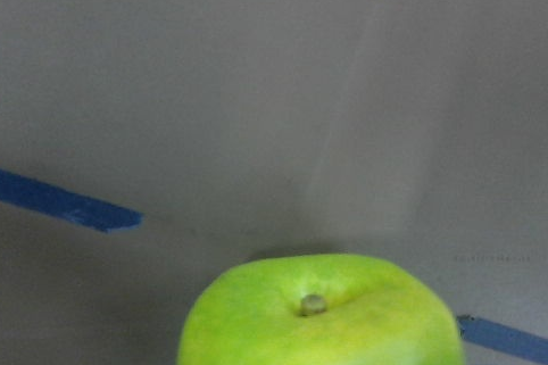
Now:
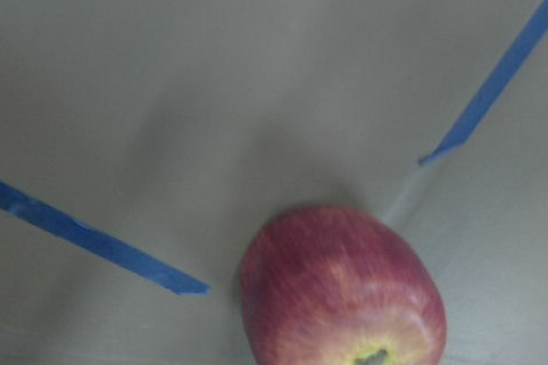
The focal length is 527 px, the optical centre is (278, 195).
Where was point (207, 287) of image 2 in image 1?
[140, 216]
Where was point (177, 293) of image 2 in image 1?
[103, 230]
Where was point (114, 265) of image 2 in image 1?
[15, 207]
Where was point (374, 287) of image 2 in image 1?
moved
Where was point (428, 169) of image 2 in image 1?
[386, 0]
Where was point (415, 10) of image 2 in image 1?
out of view
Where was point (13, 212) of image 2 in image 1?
out of view
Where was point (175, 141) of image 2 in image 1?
[48, 30]
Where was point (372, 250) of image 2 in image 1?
moved
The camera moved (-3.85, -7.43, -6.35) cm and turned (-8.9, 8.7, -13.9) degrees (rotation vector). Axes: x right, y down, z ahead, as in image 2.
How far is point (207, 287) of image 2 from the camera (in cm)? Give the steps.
Same point in image 1: (140, 216)
Lens distortion: small
With the camera's turn undone = (140, 216) rotated by (8.9, -8.7, 13.9) degrees = (58, 87)
Disparity in y = 87 - 287 = -200 px
Pixels from centre = 87 - 195 = -108 px
Depth = (focal length × move down - pixels from centre × move ahead) / disparity = (527 × (-7.43) - (-108) × (-6.35)) / (-200) = (-3915.61 - 685.8) / (-200) = -4601.41 / (-200) = 23.0 cm
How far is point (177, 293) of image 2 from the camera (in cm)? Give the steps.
Same point in image 1: (103, 230)
Lens distortion: small
With the camera's turn undone = (103, 230) rotated by (8.9, -8.7, 13.9) degrees = (14, 92)
Disparity in y = 92 - 293 = -201 px
Pixels from centre = 92 - 195 = -103 px
Depth = (focal length × move down - pixels from centre × move ahead) / disparity = (527 × (-7.43) - (-103) × (-6.35)) / (-201) = (-3915.61 - 654.05) / (-201) = -4569.66 / (-201) = 22.7 cm
